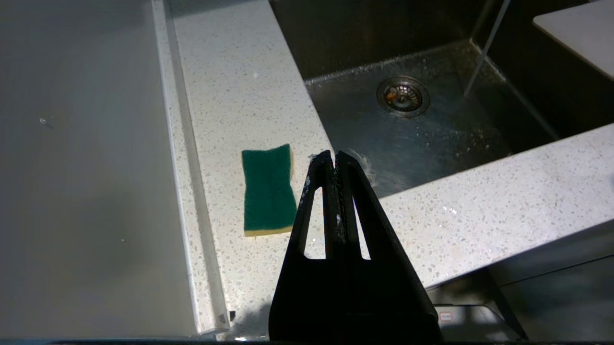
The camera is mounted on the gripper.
1. To drag the green sponge across to the round drain, does it go up or down in the image?
Up
2. Okay, so there's the round drain. Is the green sponge farther from the camera than that, or closer?
Closer
3. What horizontal direction, left or right, takes the round drain to the green sponge in this picture?
Left
4. Is the green sponge less wide than 100 millimeters?
Yes
5. Is the width of the round drain larger than 70 millimeters?
Yes
